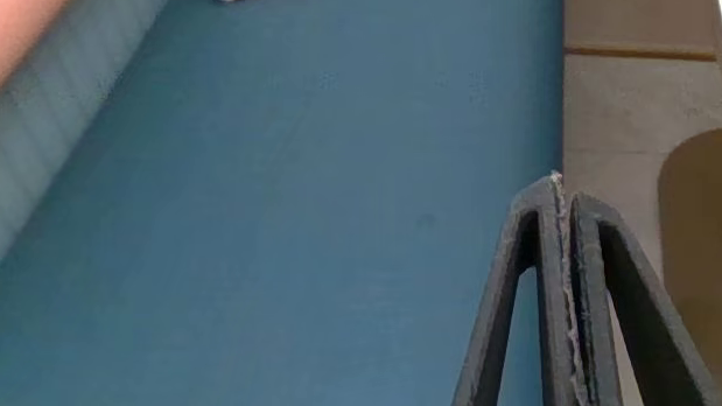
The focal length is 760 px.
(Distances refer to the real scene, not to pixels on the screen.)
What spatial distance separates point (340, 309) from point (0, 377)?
0.901 feet

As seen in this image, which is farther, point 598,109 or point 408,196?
point 598,109

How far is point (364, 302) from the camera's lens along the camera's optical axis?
66.4cm

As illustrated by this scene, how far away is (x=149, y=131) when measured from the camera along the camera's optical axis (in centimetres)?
86.0

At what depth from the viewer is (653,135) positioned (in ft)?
4.532

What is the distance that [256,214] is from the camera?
0.754 meters

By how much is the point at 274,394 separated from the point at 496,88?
1.391 feet

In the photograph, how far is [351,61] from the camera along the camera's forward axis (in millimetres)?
908

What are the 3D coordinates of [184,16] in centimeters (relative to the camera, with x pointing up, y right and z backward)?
(23.1, -21.2, -100.7)

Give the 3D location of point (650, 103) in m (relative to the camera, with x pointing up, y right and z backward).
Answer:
(0.200, 0.573, -1.446)

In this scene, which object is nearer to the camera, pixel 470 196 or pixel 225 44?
pixel 470 196

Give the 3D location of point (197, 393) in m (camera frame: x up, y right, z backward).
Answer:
(-0.152, -0.126, -0.627)

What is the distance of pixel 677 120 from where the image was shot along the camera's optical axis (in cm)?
140.4

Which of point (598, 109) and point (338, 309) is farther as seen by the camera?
point (598, 109)

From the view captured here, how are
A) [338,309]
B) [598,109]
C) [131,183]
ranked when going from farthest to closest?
[598,109] > [131,183] > [338,309]

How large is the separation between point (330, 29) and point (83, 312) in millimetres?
447

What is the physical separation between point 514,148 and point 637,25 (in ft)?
2.971

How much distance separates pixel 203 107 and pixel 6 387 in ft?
1.168

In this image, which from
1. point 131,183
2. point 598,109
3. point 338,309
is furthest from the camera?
point 598,109

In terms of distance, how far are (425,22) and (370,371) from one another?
0.491m

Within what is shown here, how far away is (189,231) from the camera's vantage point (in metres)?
0.749

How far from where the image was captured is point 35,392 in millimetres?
647

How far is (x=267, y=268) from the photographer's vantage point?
27.76 inches
